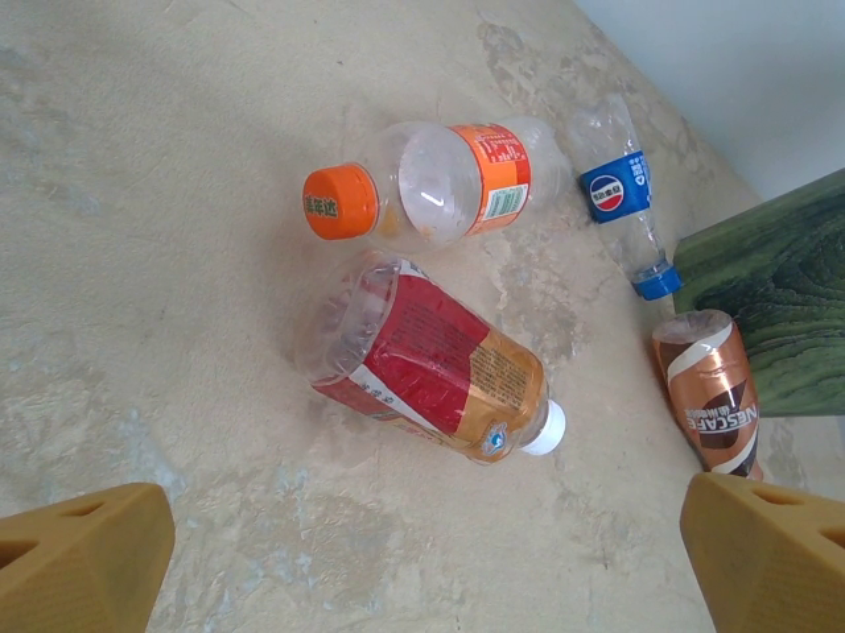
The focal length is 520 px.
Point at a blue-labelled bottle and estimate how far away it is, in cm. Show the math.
Location: (609, 158)
Endpoints: (590, 108), (657, 298)
Apparent size = √((657 − 590)² + (298 − 108)²) = 201 px
Actual size ≈ 15.6 cm
Depth = focal length × actual size / apparent size = 520 × 15.6 / 201 = 40.4 cm
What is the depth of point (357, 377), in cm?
18.6
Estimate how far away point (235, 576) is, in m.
0.19
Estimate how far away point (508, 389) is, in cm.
21.7
